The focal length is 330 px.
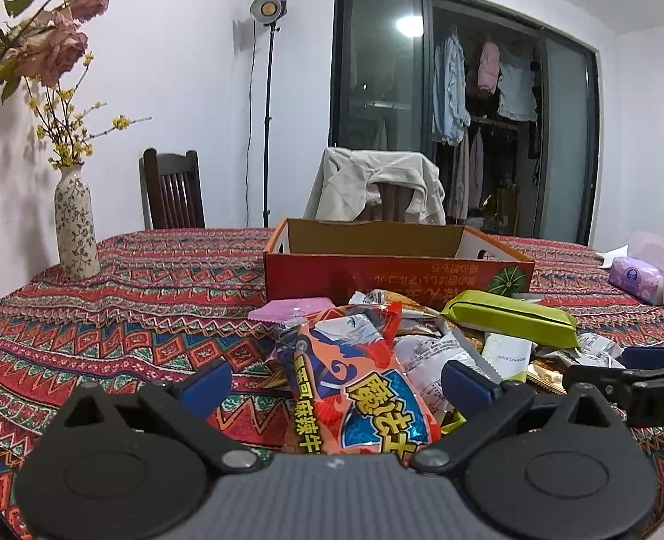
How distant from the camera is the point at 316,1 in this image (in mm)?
1632

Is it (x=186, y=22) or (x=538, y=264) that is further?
(x=186, y=22)

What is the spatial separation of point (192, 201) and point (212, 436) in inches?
49.76

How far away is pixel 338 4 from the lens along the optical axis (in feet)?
5.601

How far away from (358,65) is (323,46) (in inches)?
11.50

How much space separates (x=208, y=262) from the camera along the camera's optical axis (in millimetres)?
535

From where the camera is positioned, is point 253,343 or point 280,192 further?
point 280,192

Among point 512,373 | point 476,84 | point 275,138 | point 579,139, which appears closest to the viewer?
point 512,373

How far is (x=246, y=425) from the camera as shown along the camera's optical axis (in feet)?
0.657

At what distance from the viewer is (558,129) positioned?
80.29 inches

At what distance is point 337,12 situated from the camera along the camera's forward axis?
1726 millimetres

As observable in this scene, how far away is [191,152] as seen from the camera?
1150mm

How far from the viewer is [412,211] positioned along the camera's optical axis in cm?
132.6

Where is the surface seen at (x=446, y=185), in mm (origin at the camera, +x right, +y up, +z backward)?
(1222, 918, -3324)

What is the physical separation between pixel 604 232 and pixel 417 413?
119.16 inches

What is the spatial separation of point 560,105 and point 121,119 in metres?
2.904

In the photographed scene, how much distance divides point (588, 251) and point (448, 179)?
2701mm

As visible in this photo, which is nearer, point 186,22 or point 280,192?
point 186,22

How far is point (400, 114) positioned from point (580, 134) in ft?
5.441

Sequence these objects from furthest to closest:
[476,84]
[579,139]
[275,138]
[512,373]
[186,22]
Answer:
[476,84] > [579,139] > [275,138] > [186,22] > [512,373]

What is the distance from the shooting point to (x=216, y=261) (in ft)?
1.786

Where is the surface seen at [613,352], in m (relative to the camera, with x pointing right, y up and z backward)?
(0.309, -0.087, -0.255)

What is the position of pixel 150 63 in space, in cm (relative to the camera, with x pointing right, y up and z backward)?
(-56.3, 64.5, -76.2)
